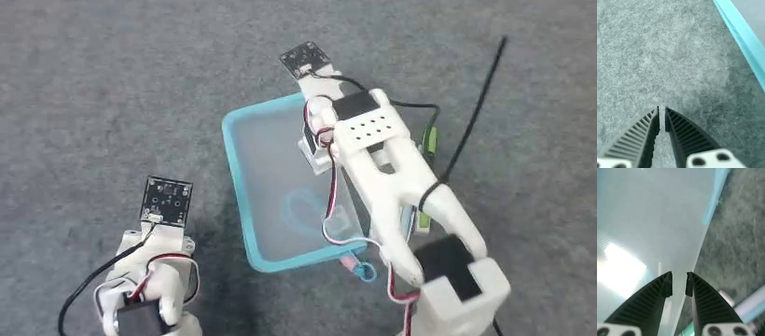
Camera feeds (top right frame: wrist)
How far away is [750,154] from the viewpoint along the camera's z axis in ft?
0.44

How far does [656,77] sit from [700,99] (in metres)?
0.06

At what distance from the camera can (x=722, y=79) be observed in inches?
6.17

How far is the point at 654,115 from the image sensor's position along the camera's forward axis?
0.379 feet

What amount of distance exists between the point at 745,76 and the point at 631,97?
121mm

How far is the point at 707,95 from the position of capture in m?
0.16

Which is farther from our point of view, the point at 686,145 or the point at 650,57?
the point at 650,57

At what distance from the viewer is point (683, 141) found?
0.296ft

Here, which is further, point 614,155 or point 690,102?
point 690,102

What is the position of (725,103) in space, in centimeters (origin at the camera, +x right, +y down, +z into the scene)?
(4.2, 1.9, 14.9)

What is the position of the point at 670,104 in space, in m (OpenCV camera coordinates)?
(-0.011, 0.021, 0.162)

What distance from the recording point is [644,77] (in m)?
0.18

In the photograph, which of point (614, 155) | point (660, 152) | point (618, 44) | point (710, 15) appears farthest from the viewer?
point (618, 44)

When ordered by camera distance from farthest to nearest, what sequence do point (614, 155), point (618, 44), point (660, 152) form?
point (618, 44) → point (660, 152) → point (614, 155)

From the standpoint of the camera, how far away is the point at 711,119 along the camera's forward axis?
0.15m

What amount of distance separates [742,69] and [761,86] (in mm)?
22

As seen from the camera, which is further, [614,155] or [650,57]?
[650,57]

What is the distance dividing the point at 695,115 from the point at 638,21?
14.1cm

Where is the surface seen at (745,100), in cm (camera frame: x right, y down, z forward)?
(5.9, 1.5, 14.6)

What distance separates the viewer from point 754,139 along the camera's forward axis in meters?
0.14

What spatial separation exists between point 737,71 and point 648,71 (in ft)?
0.31

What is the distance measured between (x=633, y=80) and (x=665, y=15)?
3.54 inches

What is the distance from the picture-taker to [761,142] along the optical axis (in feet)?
0.44
